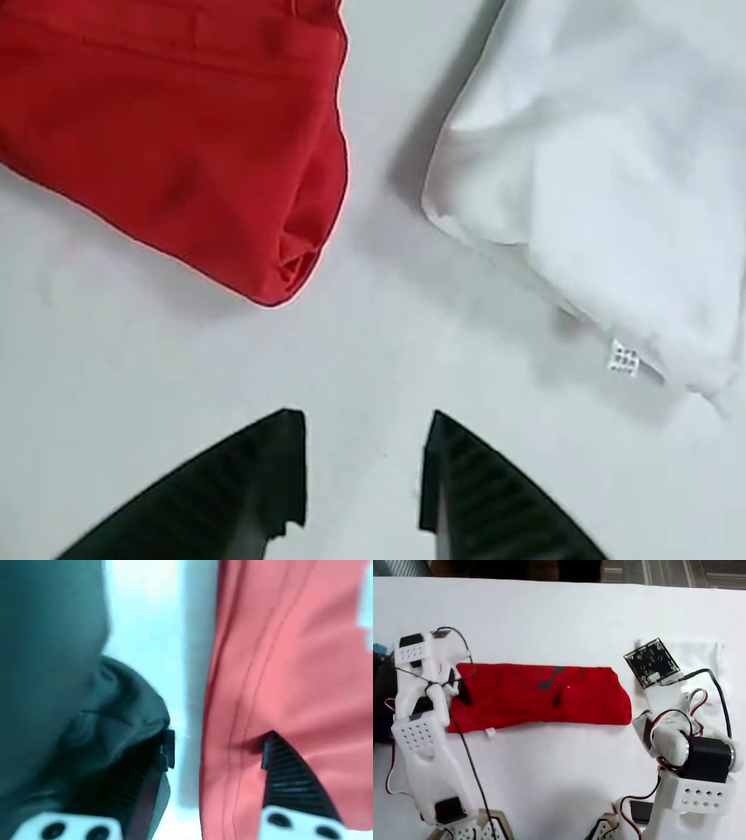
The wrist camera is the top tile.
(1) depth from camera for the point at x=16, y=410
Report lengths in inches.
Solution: 10.2 in
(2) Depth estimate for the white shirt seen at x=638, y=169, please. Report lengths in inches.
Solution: 12.8 in
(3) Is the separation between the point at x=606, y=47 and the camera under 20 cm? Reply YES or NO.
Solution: NO
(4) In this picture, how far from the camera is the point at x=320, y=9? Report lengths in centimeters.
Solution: 28.4 cm
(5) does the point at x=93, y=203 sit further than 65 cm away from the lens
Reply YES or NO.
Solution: NO
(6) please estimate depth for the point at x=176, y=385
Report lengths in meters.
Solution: 0.277 m
